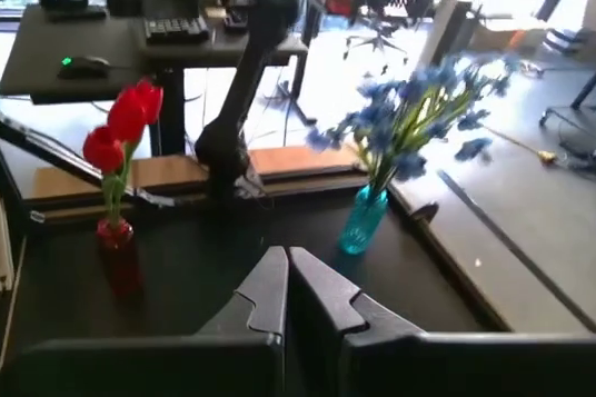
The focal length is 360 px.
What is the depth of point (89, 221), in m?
0.650
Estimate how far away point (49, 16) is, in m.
1.147
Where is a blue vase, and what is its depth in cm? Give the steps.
Location: (369, 207)
Opposite edges: (350, 216), (377, 226)
Apparent size = sqrt((377 - 350)**2 + (226 - 216)**2) = 29 px
Real size ~ 4.9 cm
Distance from the camera = focal length * real size / apparent size = 360 * 4.9 / 29 = 60.8 cm
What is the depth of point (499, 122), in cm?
293.0
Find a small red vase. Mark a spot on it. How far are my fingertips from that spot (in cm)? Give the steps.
Where the fingertips would meet: at (293, 262), depth ~ 10.9 cm
Small red vase: at (117, 251), depth ~ 49.9 cm
Forward = object depth - fingertip depth = 49.9 - 10.9 = 39.0 cm
Right of the fingertips ~ -20.7 cm
Down from the fingertips ~ 5.2 cm
Total distance = sqrt(forward**2 + right**2 + down**2) = sqrt(39.0**2 + (-20.7)**2 + 5.2**2) = 44.5 cm
